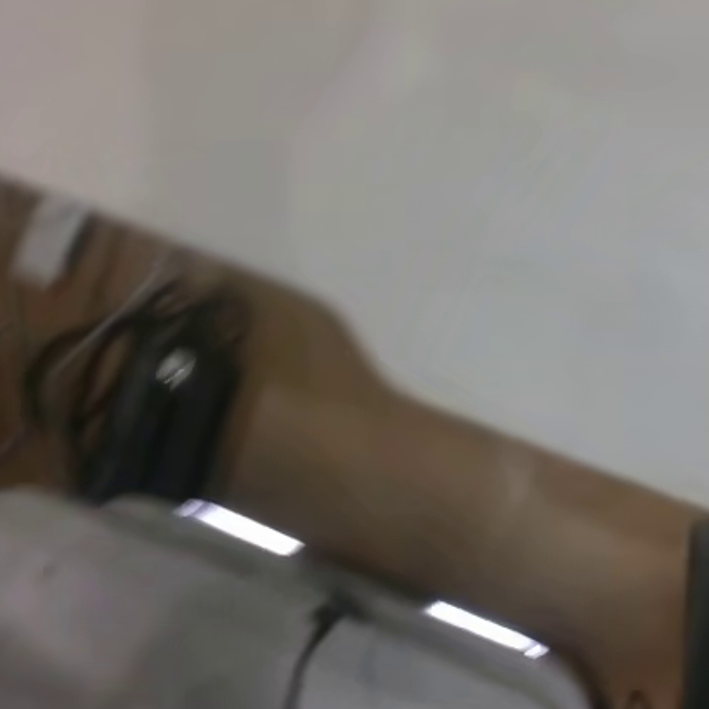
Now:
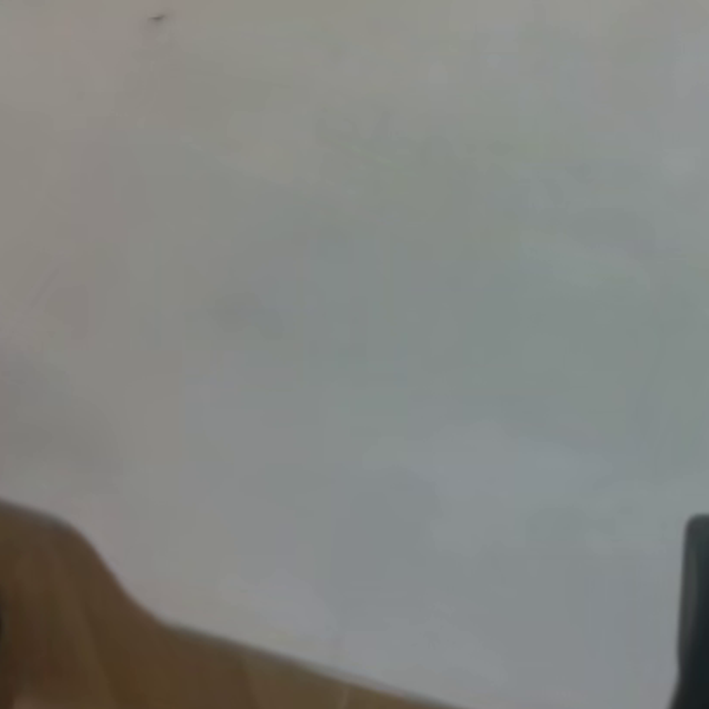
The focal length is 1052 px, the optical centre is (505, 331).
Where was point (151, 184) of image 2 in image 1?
out of view
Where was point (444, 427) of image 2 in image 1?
[682, 225]
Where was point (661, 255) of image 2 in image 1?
out of view
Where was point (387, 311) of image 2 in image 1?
[624, 94]
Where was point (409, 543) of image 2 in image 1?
[643, 346]
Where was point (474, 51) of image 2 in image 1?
out of view
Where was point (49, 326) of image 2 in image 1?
[283, 107]
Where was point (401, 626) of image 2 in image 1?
[633, 428]
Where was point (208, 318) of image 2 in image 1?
[438, 100]
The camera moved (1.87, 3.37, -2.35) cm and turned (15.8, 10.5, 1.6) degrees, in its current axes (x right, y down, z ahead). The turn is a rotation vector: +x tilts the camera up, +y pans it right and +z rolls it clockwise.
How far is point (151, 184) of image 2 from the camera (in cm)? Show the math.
Same point in image 1: out of view, so can't triangulate
Depth ~ 48.8 cm
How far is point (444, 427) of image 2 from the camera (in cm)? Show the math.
Same point in image 1: (682, 225)
Lens distortion: small
With the camera's turn undone = (682, 225) rotated by (-15.8, -10.5, -1.6) degrees = (488, 515)
Disparity in y = 515 - 427 = 88 px
Pixels from centre = 515 - 331 = 184 px
Depth = (focal length * move down - pixels from centre * move ahead) / disparity = (1052 * 3.37 - 184 * (-2.35)) / 88 = (3545.24 - (-432.4)) / 88 = 3977.64 / 88 = 45.2 cm
